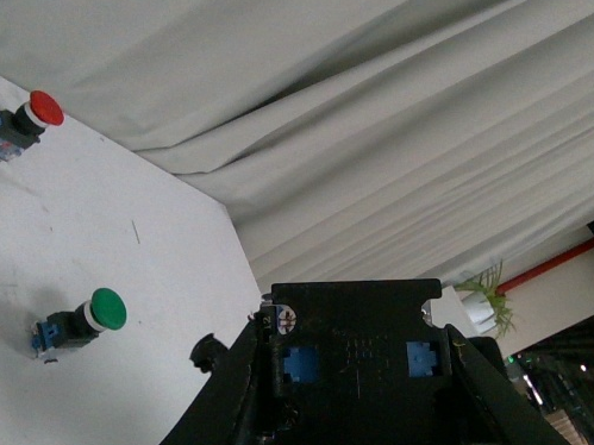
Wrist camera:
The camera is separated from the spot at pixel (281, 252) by 1178mm.
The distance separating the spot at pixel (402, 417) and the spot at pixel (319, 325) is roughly 22mm.
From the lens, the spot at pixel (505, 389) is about 76mm away.
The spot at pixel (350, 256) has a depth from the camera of 1451mm.
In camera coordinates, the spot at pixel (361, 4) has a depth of 619mm.
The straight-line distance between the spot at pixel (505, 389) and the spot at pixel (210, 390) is 48mm.
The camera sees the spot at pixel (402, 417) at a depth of 83mm.
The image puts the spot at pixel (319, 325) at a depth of 86mm.
